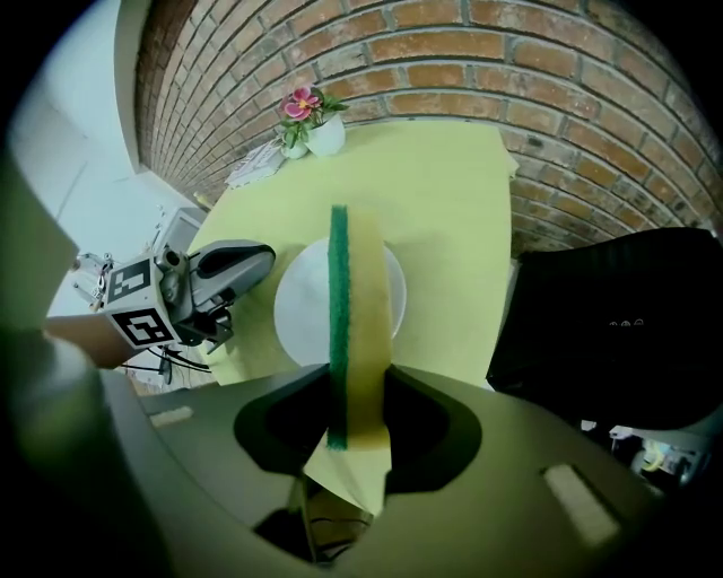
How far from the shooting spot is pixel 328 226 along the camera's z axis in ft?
0.753

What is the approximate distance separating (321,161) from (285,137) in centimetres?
10.5

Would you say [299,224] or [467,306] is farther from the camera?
[299,224]

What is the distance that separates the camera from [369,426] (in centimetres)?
8.0

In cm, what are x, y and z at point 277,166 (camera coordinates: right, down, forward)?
(-22.0, -30.9, 36.9)

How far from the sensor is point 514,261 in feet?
1.358

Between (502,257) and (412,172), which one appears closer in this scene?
(502,257)

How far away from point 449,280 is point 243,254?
0.763ft

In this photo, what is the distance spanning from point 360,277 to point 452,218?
0.144m

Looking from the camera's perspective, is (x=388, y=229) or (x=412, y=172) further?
(x=412, y=172)

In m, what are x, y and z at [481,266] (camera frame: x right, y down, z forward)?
(0.118, -0.017, 0.146)

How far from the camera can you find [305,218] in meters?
0.253

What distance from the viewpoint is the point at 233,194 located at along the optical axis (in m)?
0.437

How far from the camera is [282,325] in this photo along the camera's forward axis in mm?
187

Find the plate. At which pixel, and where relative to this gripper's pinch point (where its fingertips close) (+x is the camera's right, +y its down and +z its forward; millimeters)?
(302,307), offset (-61, -26, 84)

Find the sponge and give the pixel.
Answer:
[356,304]

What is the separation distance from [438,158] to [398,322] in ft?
0.816

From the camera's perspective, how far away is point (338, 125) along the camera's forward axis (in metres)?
0.265

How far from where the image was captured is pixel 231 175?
44.2 cm
